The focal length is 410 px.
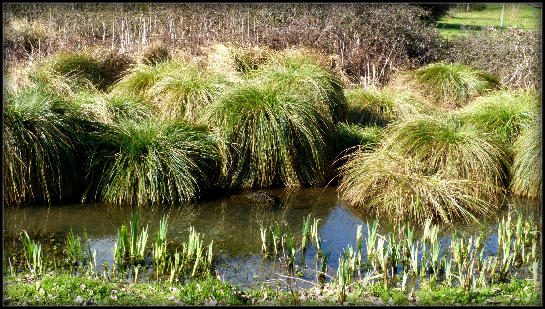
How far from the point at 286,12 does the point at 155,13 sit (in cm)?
422

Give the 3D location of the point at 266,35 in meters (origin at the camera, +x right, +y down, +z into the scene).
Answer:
(-0.17, -3.30, 11.53)

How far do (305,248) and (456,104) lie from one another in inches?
272

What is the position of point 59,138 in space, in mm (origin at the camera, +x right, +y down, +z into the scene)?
(-2858, -214, 5578)

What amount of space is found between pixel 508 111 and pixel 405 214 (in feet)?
11.6

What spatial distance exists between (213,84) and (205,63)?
2086mm

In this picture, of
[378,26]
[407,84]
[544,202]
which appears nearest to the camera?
[544,202]

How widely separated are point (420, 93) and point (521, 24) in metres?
5.66

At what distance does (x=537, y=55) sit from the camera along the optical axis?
10.3 m

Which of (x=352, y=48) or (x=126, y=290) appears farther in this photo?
(x=352, y=48)

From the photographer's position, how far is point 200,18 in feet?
41.2

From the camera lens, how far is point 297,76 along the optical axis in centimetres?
757

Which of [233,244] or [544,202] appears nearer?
[233,244]

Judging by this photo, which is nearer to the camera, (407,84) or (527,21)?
(407,84)

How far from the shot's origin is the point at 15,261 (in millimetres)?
3898

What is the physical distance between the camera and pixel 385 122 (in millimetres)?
8500

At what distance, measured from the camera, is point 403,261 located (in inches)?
157

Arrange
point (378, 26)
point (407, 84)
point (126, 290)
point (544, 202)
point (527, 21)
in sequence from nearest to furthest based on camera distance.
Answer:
1. point (126, 290)
2. point (544, 202)
3. point (407, 84)
4. point (378, 26)
5. point (527, 21)

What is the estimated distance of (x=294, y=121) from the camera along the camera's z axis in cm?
646

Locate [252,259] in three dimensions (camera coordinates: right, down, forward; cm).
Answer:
(-21, 108, 427)

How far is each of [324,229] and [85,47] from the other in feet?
28.9

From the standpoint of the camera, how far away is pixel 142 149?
5.92 meters

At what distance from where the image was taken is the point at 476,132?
6410 mm
